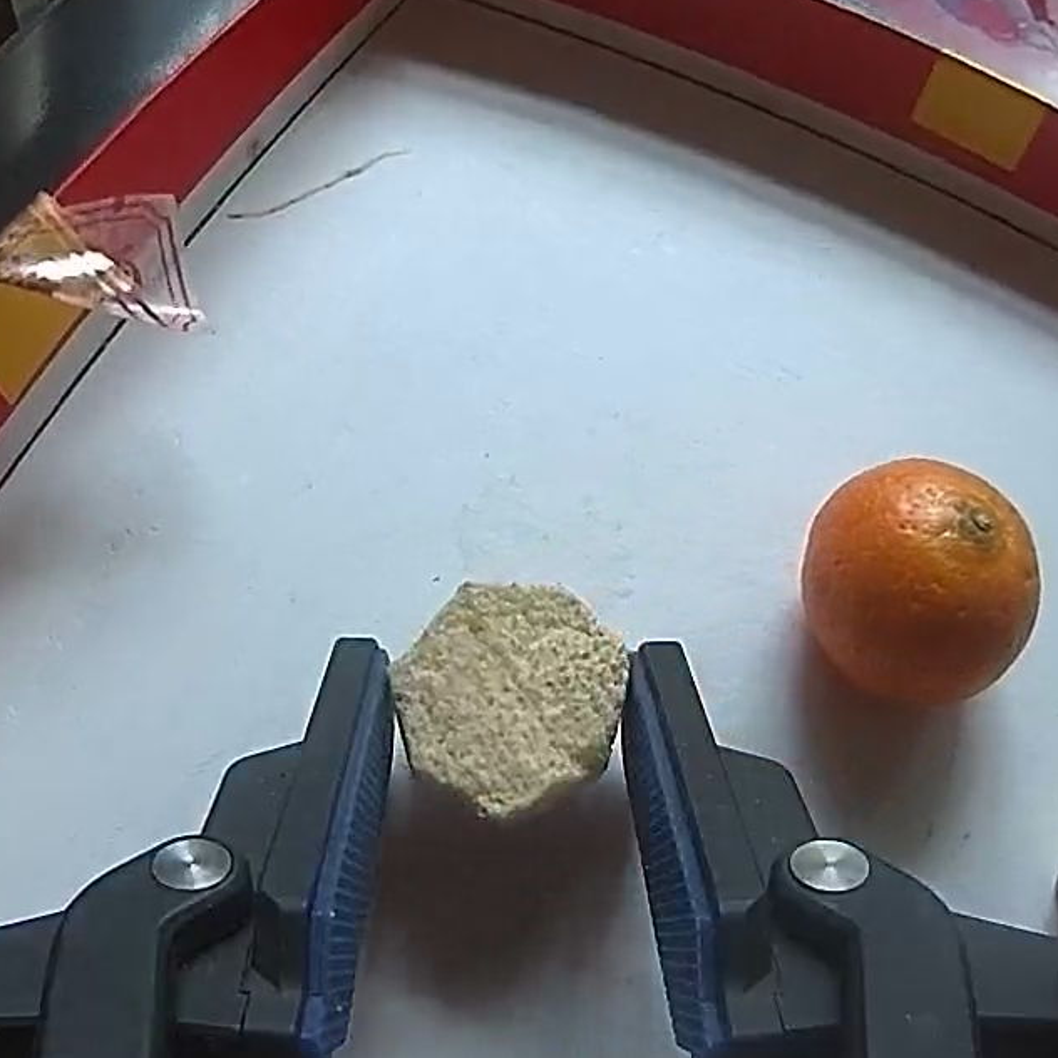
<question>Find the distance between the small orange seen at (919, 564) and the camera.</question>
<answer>11.8 centimetres</answer>
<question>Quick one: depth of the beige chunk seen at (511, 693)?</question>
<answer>11.2 centimetres</answer>
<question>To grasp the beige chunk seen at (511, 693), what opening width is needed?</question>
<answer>2.6 centimetres</answer>
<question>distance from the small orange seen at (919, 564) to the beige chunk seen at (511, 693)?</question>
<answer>5.2 centimetres</answer>
